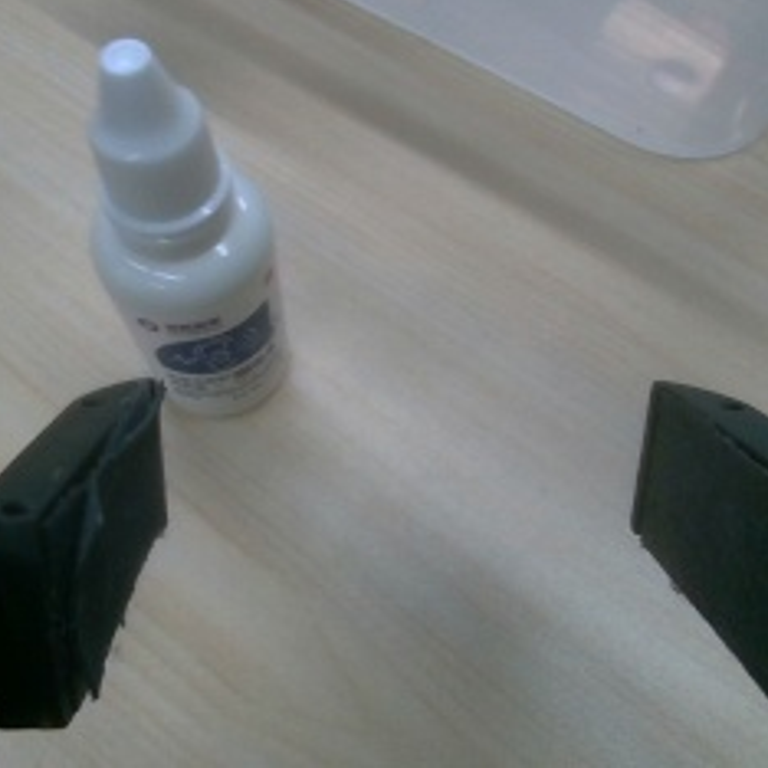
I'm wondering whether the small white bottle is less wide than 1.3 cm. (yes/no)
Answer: No.
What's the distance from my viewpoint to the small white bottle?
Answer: Roughly 10.4 cm from the viewpoint.
